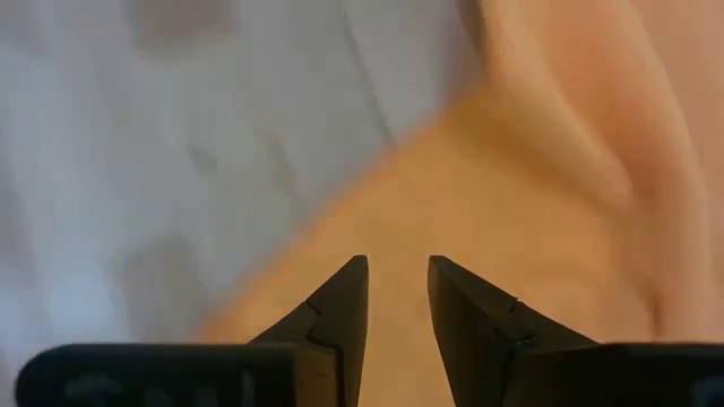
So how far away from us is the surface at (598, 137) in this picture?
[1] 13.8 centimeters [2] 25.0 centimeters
1

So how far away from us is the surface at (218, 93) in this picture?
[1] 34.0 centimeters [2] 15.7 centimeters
2

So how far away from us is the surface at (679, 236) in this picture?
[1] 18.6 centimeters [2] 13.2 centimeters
2

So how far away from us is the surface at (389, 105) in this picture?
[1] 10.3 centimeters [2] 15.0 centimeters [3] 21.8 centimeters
2

